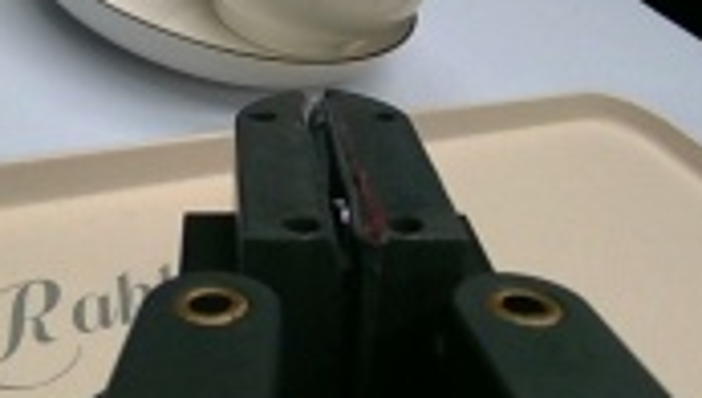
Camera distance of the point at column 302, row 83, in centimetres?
33.2
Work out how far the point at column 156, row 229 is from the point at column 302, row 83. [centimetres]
9.8
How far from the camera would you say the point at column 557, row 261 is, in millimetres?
331
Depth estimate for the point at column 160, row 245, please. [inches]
10.0
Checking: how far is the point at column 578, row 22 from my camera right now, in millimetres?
560
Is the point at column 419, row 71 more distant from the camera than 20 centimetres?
Yep.
